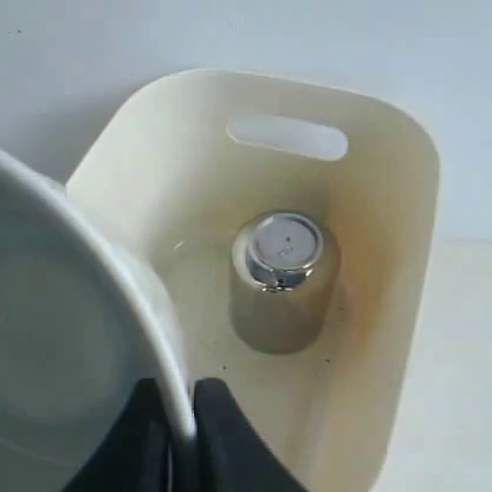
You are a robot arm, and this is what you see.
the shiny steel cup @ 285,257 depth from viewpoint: 33.6 cm
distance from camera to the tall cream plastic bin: 39.5 cm
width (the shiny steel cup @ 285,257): 6.1 cm
